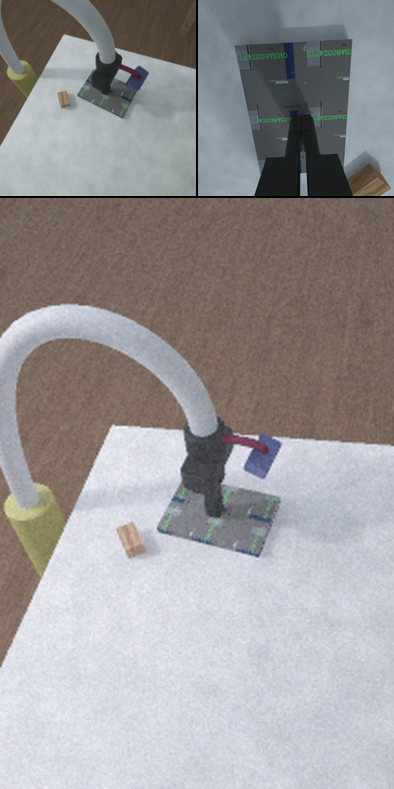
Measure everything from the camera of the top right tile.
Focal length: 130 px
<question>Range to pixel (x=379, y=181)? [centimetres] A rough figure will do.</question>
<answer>19</answer>
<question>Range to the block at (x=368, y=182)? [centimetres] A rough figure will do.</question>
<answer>19</answer>
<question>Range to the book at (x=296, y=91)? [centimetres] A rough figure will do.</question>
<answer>16</answer>
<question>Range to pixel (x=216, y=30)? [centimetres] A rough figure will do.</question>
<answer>15</answer>
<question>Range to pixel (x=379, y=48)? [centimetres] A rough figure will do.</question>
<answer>15</answer>
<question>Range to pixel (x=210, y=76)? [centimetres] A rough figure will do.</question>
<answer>17</answer>
